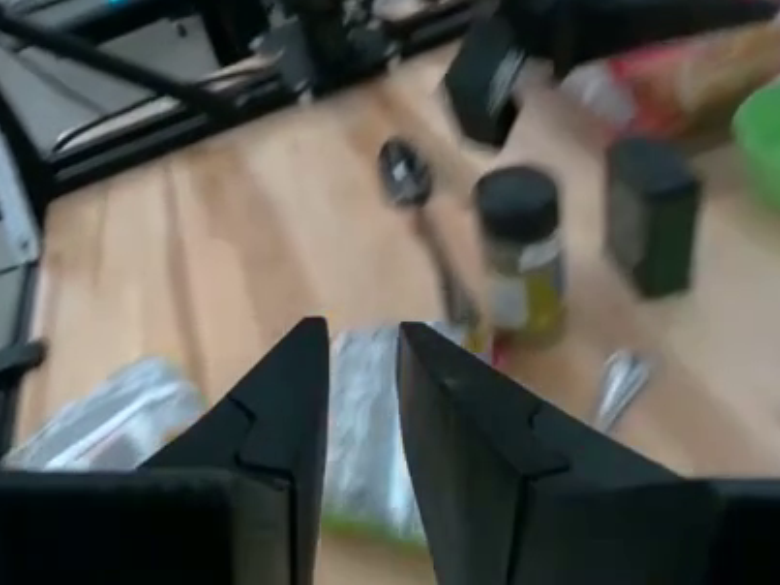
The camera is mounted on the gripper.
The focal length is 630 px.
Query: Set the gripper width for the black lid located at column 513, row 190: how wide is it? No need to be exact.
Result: 4 cm
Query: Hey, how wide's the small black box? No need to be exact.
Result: 6 cm
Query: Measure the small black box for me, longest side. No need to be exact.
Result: 9 cm
